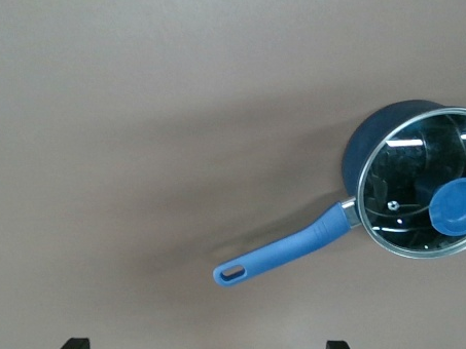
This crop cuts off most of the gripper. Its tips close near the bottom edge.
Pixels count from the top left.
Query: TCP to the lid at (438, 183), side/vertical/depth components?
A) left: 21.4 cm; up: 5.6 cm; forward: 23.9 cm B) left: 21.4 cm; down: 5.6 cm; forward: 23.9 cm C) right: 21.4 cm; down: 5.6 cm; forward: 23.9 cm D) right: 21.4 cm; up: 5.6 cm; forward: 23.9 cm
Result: D) right: 21.4 cm; up: 5.6 cm; forward: 23.9 cm
